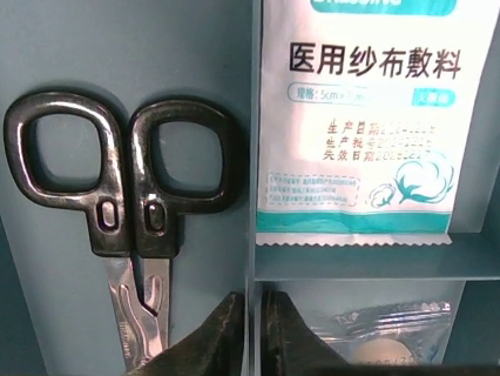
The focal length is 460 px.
> For alignment with the gauze dressing packet located at x=375, y=44, what lateral step should the arm take? In meters, please.
0.032 metres to the right
> how far is the gauze dressing packet located at x=375, y=44 in front of gripper along the direction its pointing
In meters, please.
about 0.026 metres
